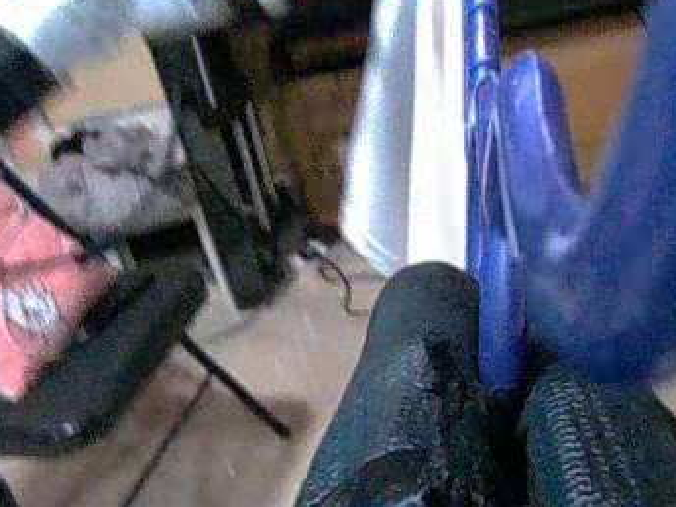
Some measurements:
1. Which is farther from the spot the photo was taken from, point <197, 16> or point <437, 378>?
point <197, 16>
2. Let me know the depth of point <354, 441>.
0.064 m
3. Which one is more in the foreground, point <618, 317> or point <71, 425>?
point <618, 317>
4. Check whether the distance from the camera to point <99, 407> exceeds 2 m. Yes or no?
no
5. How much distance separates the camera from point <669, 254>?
0.065 m
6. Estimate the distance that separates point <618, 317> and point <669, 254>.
0.007 m
